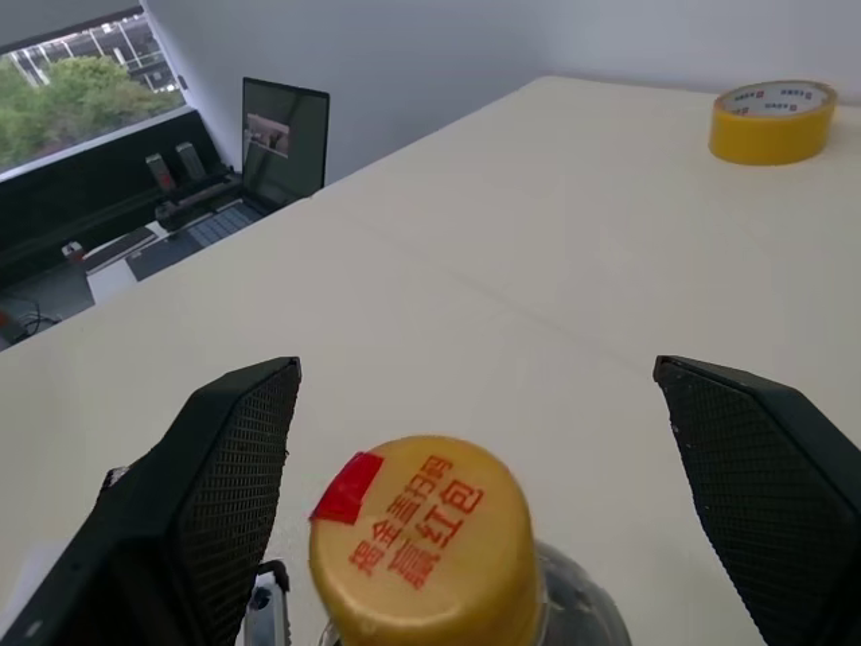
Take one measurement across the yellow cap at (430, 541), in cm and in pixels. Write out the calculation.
True size ≈ 3.3 cm
Edges: (310, 541), (532, 541)
Apparent size = 532 − 310 = 222 px
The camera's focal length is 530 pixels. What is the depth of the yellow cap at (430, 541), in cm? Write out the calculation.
Depth = focal length × true size ÷ apparent size = 530 × 3.3 ÷ 222 = 7.9 cm
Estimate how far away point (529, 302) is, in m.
0.36
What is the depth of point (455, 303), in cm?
37.8
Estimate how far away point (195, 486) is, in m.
0.06
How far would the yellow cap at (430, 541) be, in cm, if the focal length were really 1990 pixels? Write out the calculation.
Depth = focal length × true size ÷ apparent size = 1990 × 3.3 ÷ 222 = 29.6 cm
